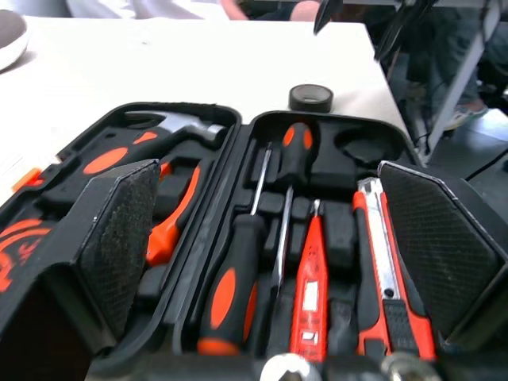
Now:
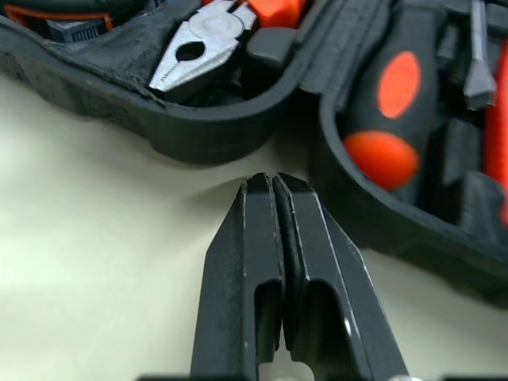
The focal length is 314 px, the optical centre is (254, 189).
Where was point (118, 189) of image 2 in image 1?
out of view
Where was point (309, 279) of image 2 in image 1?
out of view
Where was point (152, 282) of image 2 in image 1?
out of view
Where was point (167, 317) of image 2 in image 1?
out of view
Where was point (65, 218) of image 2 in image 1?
out of view
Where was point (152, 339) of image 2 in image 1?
out of view
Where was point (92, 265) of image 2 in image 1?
out of view
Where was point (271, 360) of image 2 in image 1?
out of view
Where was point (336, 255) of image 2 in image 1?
out of view
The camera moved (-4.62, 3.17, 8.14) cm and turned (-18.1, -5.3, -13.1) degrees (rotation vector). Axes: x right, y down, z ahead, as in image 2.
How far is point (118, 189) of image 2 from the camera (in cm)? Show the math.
Match in image 1: out of view, so can't triangulate
Depth ≈ 10.7 cm
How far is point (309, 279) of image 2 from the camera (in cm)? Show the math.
Match in image 1: out of view, so can't triangulate
Depth ≈ 5.6 cm
